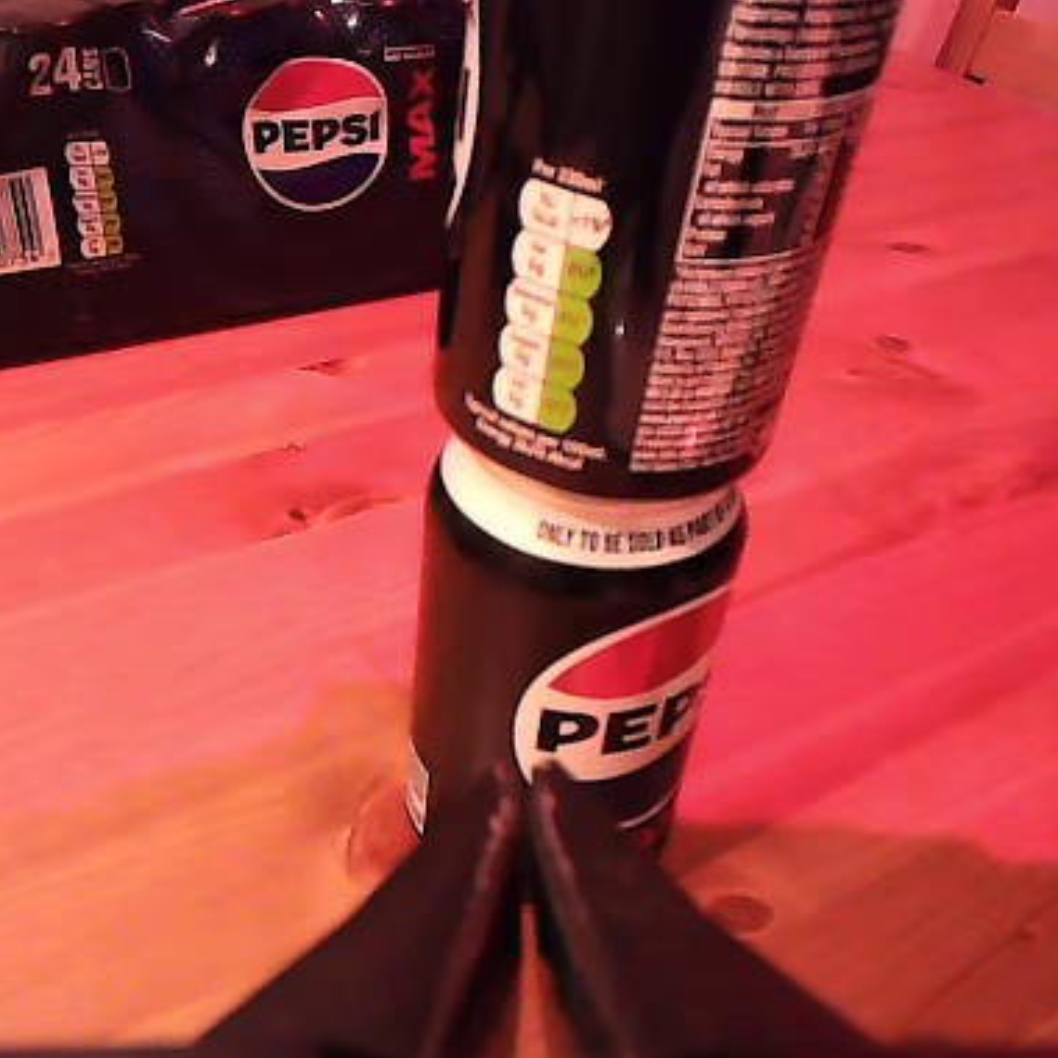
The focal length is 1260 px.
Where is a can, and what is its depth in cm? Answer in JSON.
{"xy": [689, 4], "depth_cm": 16.4}
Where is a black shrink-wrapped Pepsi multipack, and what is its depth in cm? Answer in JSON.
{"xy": [20, 109], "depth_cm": 41.8}
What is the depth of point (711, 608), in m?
0.24
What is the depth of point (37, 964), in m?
0.27
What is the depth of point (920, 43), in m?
1.03
